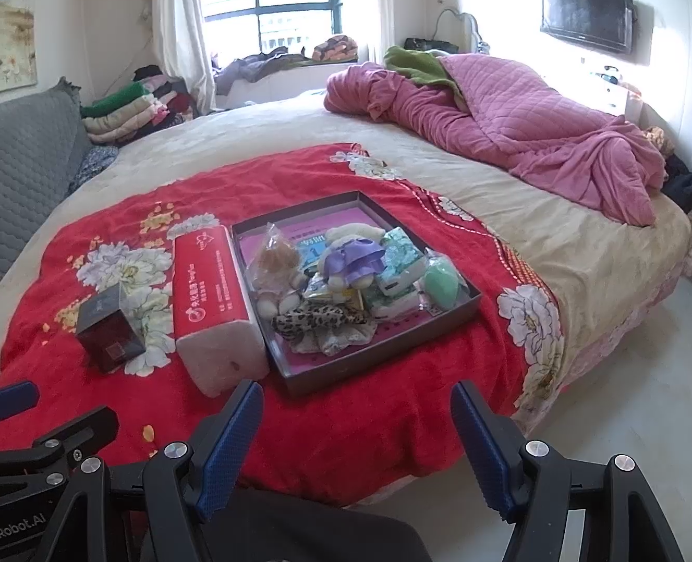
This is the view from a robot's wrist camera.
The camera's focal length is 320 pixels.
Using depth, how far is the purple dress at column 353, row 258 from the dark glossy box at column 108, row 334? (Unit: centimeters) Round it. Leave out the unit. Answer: 30
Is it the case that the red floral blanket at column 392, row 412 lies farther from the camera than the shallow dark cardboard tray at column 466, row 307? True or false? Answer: False
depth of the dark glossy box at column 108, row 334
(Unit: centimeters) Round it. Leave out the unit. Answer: 31
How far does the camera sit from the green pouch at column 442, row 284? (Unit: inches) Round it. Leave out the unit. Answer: 13
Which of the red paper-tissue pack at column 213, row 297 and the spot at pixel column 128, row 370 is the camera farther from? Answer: spot at pixel column 128, row 370
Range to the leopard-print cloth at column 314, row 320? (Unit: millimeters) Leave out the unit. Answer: 291
